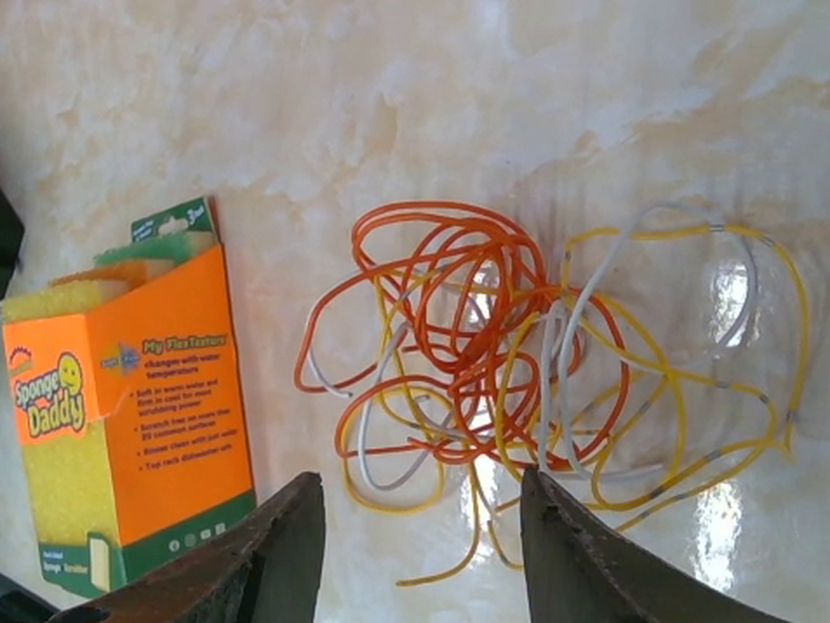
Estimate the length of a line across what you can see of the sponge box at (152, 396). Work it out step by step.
True span ~ 9.4 cm
Endpoints: (15, 417), (241, 384)
Span in pixels = sqrt((241 - 15)**2 + (417 - 384)**2) = 228 px
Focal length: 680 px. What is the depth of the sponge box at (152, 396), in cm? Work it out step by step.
Depth = focal length * true span / span in pixels = 680 * 9.4 / 228 = 28.0 cm
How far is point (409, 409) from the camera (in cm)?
24.7
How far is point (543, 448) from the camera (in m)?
0.207
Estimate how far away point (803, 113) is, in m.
0.166
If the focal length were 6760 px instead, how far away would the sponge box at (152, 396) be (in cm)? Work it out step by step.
Depth = focal length * true span / span in pixels = 6760 * 9.4 / 228 = 278.7 cm
